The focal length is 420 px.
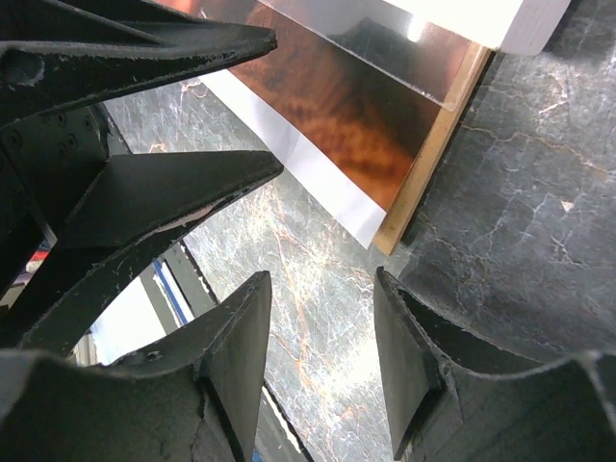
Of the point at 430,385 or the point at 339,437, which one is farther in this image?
the point at 339,437

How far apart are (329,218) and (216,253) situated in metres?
0.124

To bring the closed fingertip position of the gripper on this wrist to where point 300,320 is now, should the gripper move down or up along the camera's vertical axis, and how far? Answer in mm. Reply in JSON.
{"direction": "down", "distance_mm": 28}

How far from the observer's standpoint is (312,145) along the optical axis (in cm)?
16.8

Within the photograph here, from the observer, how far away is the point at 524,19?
3.22 inches

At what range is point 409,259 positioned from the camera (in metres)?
0.146

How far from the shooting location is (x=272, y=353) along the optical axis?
24.2 cm

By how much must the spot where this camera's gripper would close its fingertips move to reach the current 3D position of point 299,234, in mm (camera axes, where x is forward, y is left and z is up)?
(47, 9, 16)

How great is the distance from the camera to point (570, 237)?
10.2cm

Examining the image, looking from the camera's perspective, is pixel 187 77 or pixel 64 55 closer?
pixel 64 55

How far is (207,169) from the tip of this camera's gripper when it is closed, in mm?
68

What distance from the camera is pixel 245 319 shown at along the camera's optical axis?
3.91 inches

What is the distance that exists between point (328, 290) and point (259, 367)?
3.06 inches

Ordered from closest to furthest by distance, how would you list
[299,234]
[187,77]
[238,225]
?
[187,77]
[299,234]
[238,225]

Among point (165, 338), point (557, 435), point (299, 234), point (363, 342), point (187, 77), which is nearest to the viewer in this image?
point (557, 435)

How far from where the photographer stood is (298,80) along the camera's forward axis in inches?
6.58

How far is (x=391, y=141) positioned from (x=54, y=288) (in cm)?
11.6

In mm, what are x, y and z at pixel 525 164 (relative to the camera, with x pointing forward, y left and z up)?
(108, -58, 18)

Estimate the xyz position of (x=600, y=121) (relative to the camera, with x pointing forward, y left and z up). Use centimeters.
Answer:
(9.2, -6.7, 2.5)

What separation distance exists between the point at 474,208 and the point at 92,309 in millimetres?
128

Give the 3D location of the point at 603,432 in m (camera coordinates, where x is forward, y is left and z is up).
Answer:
(0.030, -0.022, -0.015)

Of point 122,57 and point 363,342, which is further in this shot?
point 363,342

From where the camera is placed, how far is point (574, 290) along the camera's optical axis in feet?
0.339

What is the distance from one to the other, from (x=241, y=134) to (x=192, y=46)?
90 millimetres

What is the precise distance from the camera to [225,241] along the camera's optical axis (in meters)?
0.263

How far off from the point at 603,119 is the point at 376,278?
2.84 inches

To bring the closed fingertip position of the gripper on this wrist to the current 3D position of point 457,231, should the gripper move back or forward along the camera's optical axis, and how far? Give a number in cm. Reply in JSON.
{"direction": "back", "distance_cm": 2.2}
